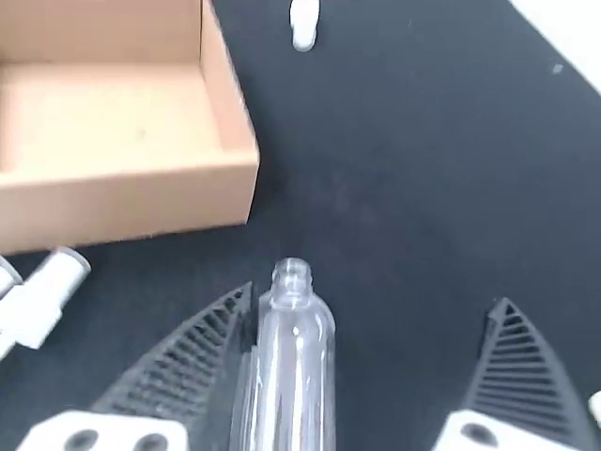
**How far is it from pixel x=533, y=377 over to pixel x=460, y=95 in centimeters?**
I'd say 27.8 centimeters.

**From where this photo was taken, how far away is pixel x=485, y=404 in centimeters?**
Pixel x=485, y=404 sits about 8.1 centimeters away.

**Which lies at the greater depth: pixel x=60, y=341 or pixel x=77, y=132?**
Pixel x=77, y=132, it's more distant.

